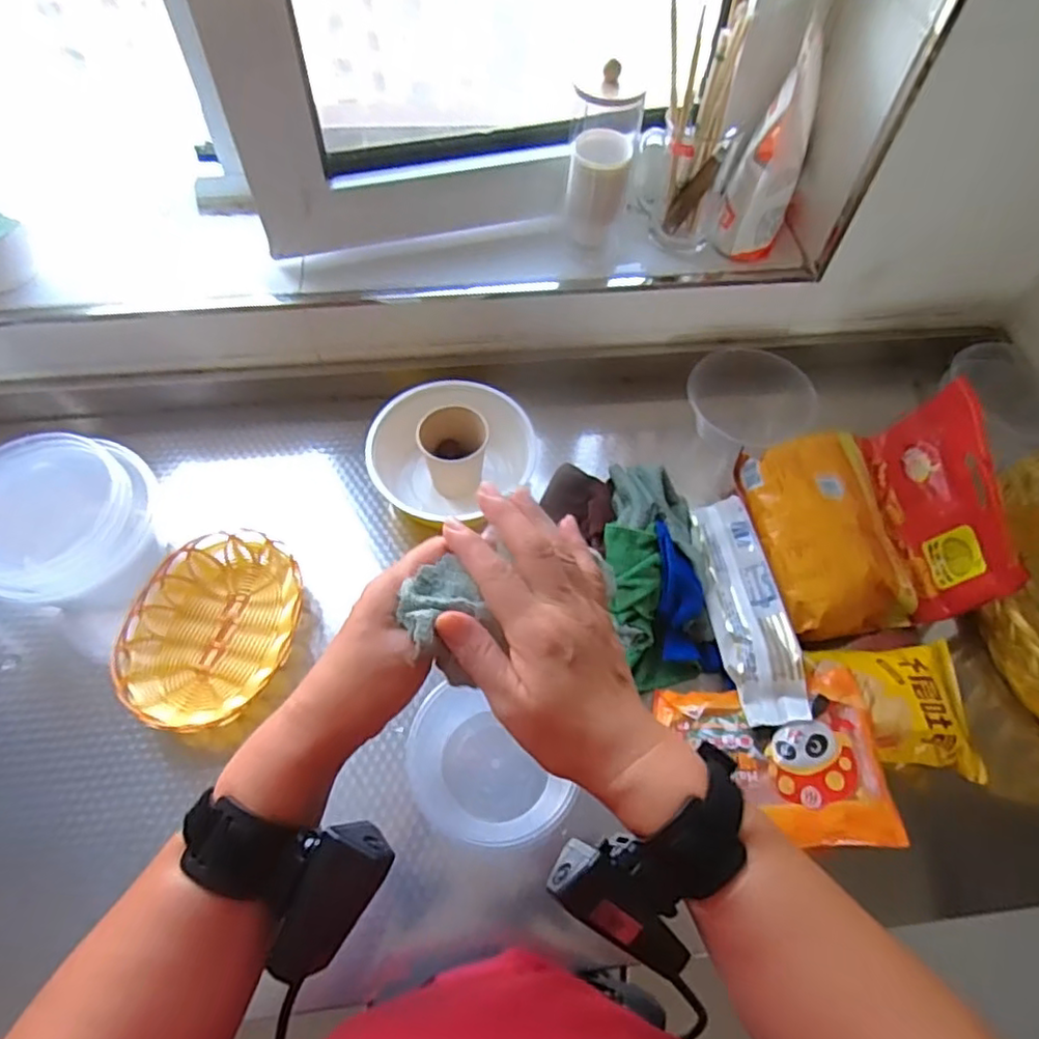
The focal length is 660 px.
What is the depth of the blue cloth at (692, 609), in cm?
62.6
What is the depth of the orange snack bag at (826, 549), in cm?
66.2
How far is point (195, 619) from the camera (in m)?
0.594
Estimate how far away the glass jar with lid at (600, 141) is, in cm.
68.8
